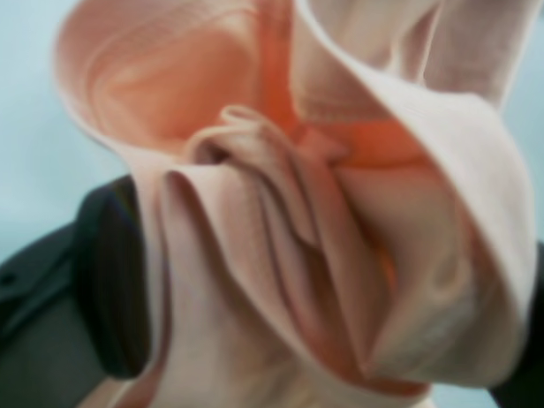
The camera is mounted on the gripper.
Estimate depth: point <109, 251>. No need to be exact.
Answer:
87 millimetres
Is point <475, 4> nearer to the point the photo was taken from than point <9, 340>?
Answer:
nope
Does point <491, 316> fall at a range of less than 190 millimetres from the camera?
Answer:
yep
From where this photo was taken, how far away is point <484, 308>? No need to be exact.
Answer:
77 millimetres
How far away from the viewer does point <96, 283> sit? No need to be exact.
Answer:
83 millimetres
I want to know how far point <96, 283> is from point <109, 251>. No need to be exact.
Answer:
6 millimetres
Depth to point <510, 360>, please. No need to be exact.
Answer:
78 millimetres
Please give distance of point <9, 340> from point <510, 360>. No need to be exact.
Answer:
79 millimetres
